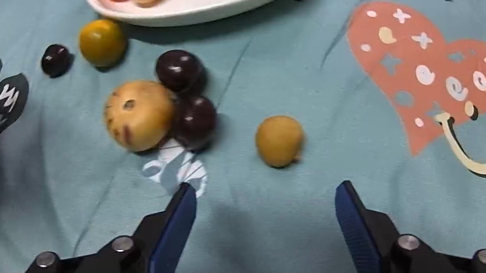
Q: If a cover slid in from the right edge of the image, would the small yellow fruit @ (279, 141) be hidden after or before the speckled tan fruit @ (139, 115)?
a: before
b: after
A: a
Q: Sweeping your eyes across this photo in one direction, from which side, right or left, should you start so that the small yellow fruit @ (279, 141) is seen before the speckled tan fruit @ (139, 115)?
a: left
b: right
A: b
